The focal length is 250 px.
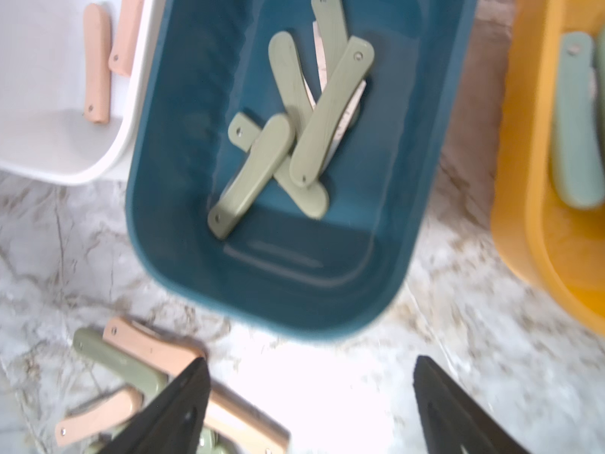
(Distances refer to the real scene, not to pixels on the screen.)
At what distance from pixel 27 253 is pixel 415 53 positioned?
0.393 meters

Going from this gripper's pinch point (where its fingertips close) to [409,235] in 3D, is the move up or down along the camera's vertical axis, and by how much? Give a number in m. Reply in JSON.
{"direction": "up", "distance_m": 0.047}

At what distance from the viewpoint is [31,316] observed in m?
0.266

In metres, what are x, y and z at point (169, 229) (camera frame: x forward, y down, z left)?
(0.175, 0.001, 0.089)

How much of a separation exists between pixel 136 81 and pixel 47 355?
27.0cm

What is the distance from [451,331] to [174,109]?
0.229 metres

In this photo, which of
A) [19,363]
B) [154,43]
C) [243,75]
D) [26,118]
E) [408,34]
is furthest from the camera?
[19,363]

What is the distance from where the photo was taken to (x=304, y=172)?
0.175 m

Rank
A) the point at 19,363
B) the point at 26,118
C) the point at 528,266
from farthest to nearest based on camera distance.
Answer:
the point at 19,363 > the point at 26,118 > the point at 528,266

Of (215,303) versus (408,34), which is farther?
(408,34)

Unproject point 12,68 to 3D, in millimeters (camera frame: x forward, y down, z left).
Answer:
(217, -121, 236)

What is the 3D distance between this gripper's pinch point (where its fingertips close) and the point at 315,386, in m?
0.116

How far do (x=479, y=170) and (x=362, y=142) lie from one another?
0.263 feet

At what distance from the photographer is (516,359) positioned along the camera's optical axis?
16.0cm

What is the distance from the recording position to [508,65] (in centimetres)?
15.2

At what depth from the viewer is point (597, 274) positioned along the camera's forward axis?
0.480 feet

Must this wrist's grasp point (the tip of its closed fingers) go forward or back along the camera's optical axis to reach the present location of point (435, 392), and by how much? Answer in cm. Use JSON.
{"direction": "back", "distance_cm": 1.7}

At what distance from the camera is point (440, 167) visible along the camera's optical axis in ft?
0.567

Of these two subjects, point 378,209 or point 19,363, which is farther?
point 19,363

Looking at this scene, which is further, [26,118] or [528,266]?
[26,118]

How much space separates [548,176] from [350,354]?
6.72 inches

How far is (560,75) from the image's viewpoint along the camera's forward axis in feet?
0.479

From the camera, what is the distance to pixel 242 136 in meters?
0.199

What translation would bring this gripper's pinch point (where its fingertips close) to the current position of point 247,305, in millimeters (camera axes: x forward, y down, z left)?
(49, -9, 35)

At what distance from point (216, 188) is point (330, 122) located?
104 millimetres

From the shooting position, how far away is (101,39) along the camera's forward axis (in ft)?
0.759

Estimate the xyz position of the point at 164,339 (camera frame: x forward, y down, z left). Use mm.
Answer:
(226, 90, 119)
